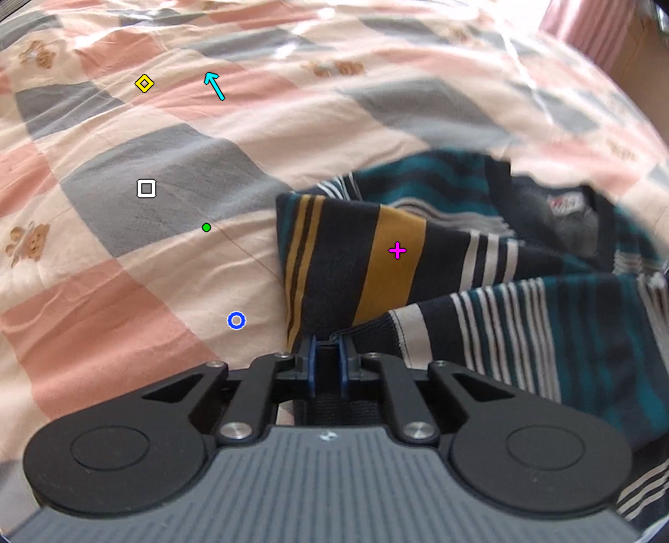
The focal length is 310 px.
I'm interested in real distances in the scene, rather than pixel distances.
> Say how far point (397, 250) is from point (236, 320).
About 4.0 inches.
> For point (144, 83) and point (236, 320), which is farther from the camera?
Probably point (144, 83).
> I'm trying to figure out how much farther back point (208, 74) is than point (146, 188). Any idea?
Something like 3.8 inches.
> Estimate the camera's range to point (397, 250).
I'd estimate 6.9 inches.
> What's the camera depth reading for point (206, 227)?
Point (206, 227) sits about 7.6 inches away.
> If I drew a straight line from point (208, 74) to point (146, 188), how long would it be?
approx 7.6 inches
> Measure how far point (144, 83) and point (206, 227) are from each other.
Somewhere around 10.4 inches.
